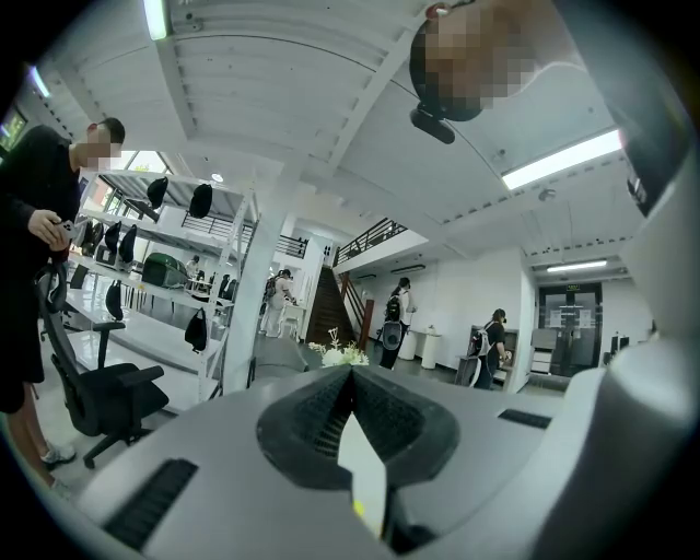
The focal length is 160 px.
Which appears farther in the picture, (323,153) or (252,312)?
(323,153)

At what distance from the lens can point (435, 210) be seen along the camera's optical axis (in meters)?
2.19

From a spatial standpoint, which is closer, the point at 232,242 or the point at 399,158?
the point at 232,242

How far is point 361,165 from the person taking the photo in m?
1.74

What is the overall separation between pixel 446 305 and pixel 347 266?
10.371ft

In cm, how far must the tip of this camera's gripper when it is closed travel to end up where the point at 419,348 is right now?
402.7

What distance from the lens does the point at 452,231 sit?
7.488ft

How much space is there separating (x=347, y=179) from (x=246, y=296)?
69.62 inches

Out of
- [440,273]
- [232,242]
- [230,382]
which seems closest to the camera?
[232,242]

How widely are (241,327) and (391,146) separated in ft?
7.58

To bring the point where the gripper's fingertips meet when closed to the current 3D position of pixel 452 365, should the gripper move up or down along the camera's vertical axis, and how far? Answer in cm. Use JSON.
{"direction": "down", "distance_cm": 161.1}

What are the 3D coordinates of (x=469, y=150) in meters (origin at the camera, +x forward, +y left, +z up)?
(1.136, -1.192, 1.306)

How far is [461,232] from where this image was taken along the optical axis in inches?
85.22

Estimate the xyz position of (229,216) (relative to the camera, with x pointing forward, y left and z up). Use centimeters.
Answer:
(142.6, 122.8, 69.9)

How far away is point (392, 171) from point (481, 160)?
1.00 metres

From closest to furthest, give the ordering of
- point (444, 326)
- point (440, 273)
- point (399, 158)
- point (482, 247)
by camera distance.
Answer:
point (399, 158) → point (482, 247) → point (444, 326) → point (440, 273)

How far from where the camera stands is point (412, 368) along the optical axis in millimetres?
2895

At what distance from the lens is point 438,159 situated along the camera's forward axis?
137.9cm

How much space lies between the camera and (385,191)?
2.10 metres

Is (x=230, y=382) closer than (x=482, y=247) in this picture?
Yes

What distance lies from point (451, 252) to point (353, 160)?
8.825 ft

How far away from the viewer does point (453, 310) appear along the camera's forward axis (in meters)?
3.12

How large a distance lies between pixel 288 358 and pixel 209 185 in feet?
5.28

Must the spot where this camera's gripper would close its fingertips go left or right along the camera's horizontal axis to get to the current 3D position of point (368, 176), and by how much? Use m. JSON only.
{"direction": "right", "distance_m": 0.248}

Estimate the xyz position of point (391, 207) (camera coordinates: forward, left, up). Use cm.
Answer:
(213.3, -59.6, 105.8)

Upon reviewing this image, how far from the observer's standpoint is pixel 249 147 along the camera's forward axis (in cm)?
141.9

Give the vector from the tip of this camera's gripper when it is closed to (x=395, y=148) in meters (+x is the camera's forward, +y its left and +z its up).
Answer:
(1.290, -0.484, 1.460)
